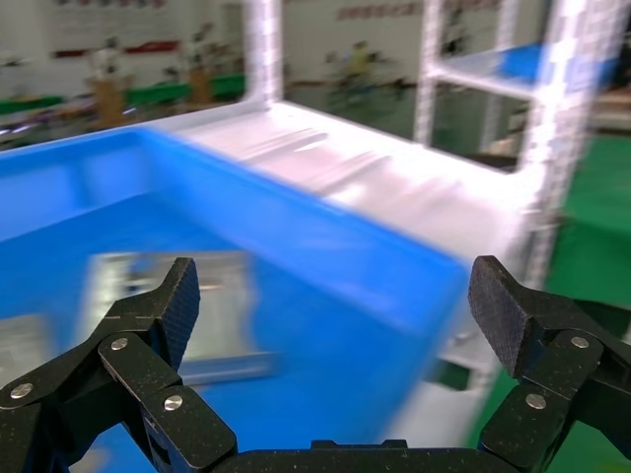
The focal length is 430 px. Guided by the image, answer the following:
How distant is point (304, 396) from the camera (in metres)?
0.30

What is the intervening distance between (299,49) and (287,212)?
5.13 metres

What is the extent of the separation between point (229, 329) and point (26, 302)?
17.5 cm

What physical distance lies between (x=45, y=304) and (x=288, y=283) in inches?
8.21

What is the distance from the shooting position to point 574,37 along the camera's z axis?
0.55m

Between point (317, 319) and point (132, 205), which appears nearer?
point (317, 319)

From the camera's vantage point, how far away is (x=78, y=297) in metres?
0.36

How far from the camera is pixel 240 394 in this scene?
0.966 feet

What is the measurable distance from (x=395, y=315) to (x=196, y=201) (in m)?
0.26

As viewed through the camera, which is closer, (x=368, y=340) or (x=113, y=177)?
(x=368, y=340)

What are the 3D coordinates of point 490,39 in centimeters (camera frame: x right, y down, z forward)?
(170.4, -192.2, 423.8)

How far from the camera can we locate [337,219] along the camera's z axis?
1.232 ft

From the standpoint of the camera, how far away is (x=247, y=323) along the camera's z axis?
355mm

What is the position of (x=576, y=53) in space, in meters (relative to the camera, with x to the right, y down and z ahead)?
(0.334, -0.235, 0.559)

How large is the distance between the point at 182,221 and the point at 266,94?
21.07 inches

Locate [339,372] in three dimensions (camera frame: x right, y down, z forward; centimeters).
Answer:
(1.8, 10.2, 31.8)

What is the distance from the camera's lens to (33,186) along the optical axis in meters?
0.43

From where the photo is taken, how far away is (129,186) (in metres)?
0.51

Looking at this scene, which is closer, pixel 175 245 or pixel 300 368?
pixel 300 368

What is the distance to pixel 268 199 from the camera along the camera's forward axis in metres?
0.42

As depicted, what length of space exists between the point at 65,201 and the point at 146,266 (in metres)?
0.14
